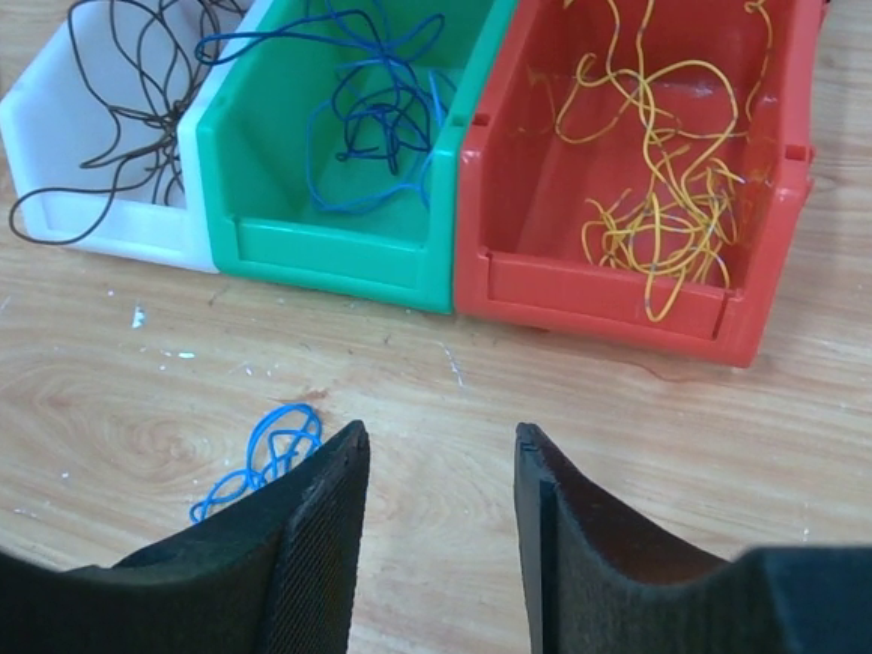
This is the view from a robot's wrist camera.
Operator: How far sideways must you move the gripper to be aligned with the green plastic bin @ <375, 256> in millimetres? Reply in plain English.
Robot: The off-center distance of the green plastic bin @ <375, 256> from the gripper centerline is 35 mm left.
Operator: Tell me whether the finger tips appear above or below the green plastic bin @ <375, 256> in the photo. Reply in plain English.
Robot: In the photo, the finger tips are below the green plastic bin @ <375, 256>.
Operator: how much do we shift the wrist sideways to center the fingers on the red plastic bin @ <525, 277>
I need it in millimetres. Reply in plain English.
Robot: In the left-right direction, the red plastic bin @ <525, 277> is displaced from the claw by 28 mm right.
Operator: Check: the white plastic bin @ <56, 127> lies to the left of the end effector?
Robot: Yes.
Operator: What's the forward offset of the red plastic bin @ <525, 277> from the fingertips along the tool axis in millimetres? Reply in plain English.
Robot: Along where the gripper points, the separation between its tips and the red plastic bin @ <525, 277> is 109 mm.
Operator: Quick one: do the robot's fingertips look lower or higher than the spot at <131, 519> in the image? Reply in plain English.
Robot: The robot's fingertips are higher in the image.
